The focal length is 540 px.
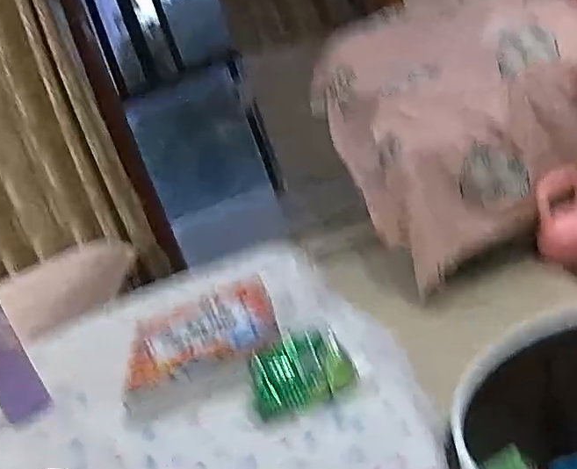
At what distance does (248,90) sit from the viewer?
144.95 inches

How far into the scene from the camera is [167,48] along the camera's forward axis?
3.72 meters

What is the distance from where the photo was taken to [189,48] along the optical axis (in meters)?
3.72

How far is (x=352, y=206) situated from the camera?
281.2 centimetres

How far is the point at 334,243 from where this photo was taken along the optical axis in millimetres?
2273

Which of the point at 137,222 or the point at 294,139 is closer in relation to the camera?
the point at 137,222

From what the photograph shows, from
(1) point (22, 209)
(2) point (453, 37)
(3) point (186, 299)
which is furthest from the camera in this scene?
(1) point (22, 209)

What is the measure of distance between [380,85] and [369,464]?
1530 millimetres

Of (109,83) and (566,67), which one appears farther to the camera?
(109,83)

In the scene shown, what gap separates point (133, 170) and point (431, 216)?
149.3cm

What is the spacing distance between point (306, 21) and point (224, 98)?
796 millimetres

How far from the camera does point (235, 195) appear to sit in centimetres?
393.1

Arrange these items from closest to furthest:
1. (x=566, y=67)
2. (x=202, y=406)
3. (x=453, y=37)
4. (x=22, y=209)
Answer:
(x=202, y=406) → (x=566, y=67) → (x=453, y=37) → (x=22, y=209)

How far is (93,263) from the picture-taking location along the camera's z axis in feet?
6.51

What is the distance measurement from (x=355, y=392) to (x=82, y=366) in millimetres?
379

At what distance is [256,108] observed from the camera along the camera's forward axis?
3.71 meters

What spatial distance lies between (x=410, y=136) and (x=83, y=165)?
149.7cm

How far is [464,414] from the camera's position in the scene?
276 mm

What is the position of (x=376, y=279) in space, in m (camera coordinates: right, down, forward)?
(0.290, 0.147, 1.767)

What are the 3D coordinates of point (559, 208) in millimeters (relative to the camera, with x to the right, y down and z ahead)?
(762, -94, 1394)

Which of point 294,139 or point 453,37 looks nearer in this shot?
point 453,37

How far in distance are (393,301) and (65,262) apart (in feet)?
4.31

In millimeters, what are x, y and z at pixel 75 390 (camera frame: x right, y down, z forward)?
(-242, 169, 556)
